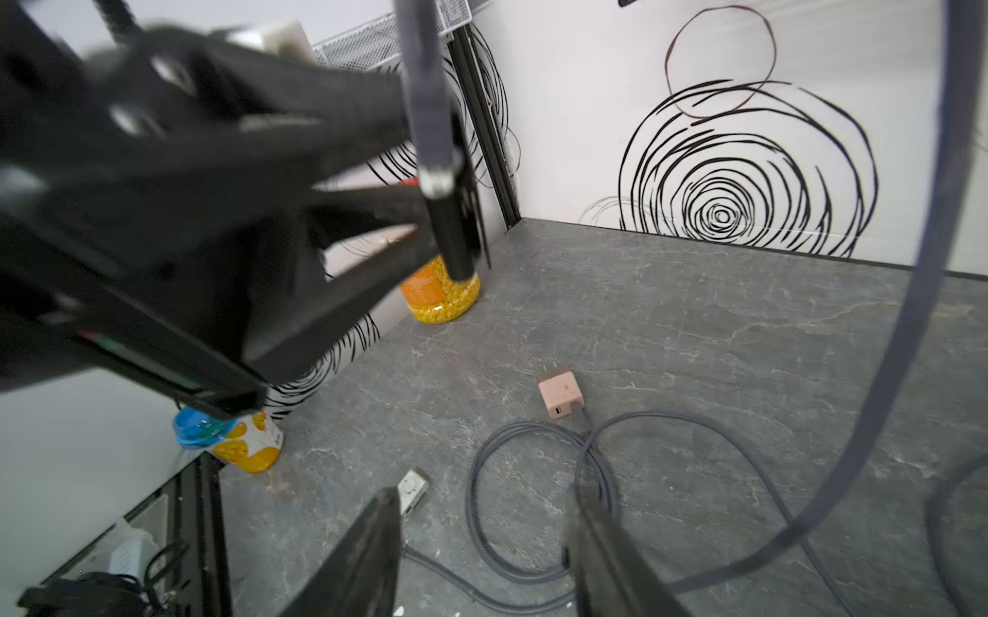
Q: How far is it, along the gripper's heading, from the fingertips to the pink charger block at [560, 395]? Reply in plain English.
A: That'd be 9.3 inches.
Q: What is the fingertip distance to the small silver player at [412, 488]? Reply in plain English.
A: That's about 12.4 inches.
Q: Does the pink charger block at [560, 395] appear on the right-hand side relative to the gripper?
A: Yes.
